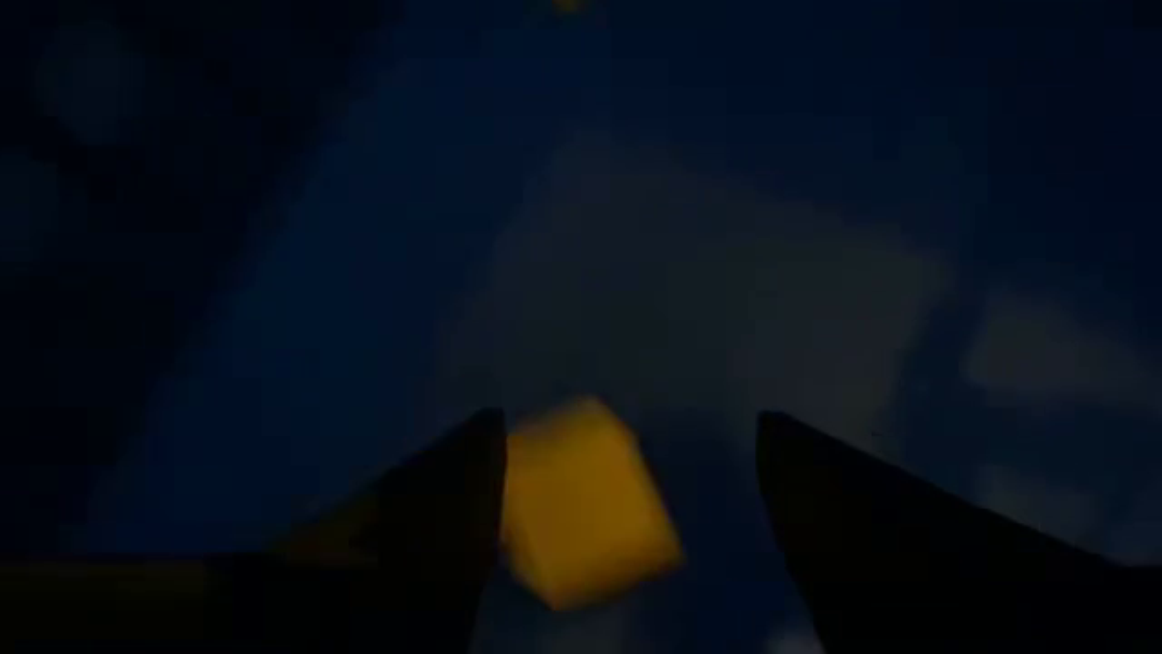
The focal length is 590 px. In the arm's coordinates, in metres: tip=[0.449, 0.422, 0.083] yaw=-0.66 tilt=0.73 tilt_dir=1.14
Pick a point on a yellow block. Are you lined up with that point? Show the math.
Yellow block: at (580, 500)
Spot straight below the gripper: (657, 463)
Offset right in the picture ~ -0.014 m
Offset up in the picture ~ -0.011 m
Picture right, in the arm's axes = (cos(yaw), sin(yaw)) = (cos(-0.66), sin(-0.66)) = (0.790, -0.613)
Picture up, in the arm's axes = (-sin(yaw), cos(yaw)) = (0.613, 0.790)
Move = offset right * picture right + offset up * picture up = -0.014 * (0.790, -0.613) + (-0.011) * (0.613, 0.790) = (-0.018, 0.000) m
New position = tip + move = (0.449, 0.422) + (-0.018, 0.000) = (0.431, 0.422) m
Distance to move = sqrt((-0.018)**2 + 0.000**2) = 0.018 m
Lined up (within 0.02 m)? 0.018 < 0.02, so yes
